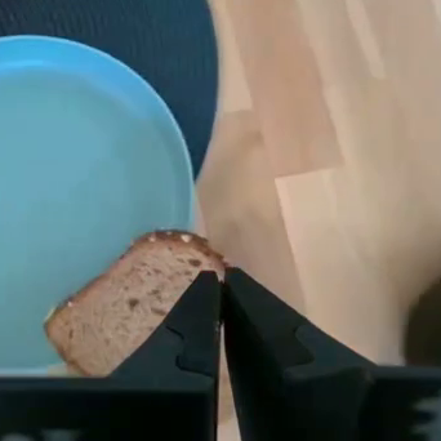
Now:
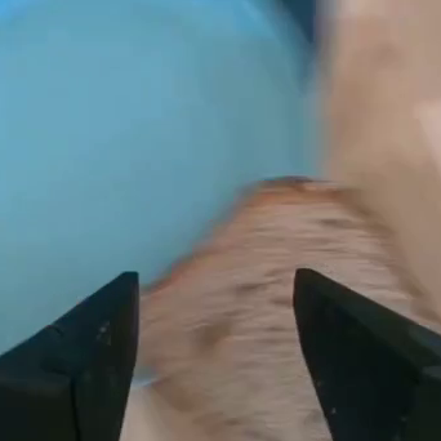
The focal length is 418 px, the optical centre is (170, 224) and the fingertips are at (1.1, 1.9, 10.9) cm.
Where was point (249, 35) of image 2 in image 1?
[155, 119]
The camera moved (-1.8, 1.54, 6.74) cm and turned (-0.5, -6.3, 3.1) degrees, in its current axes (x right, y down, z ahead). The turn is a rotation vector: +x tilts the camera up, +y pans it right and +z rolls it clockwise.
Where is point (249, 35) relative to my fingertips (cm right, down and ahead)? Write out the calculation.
Same point in image 1: (155, 119)
Lens distortion: small
Corrected for the turn = (155, 119) rotated by (0.5, 6.3, -3.1) degrees = (195, 115)
Disparity in y = 115 - 35 = 80 px
Pixels from centre = 115 - 224 = -109 px
Depth = (focal length * move down - pixels from centre * move ahead) / disparity = (418 * 1.54 - (-109) * 6.74) / 80 = (643.72 - (-734.66)) / 80 = 1378.38 / 80 = 17.2 cm
Right of the camera = (x - centre x) * depth / focal length = (249 - 170) * 17.2 / 418 = 3.3 cm
Down from the camera = (y - centre y) * depth / focal length = (35 - 224) * 17.2 / 418 = -7.8 cm
From the fingertips = (right, down, depth) - fingertips = (3.3, -7.8, 17.2) - (1.1, 1.9, 10.9) = (2.2, -9.7, 6.3) cm
Is that point where the fingertips would close? no
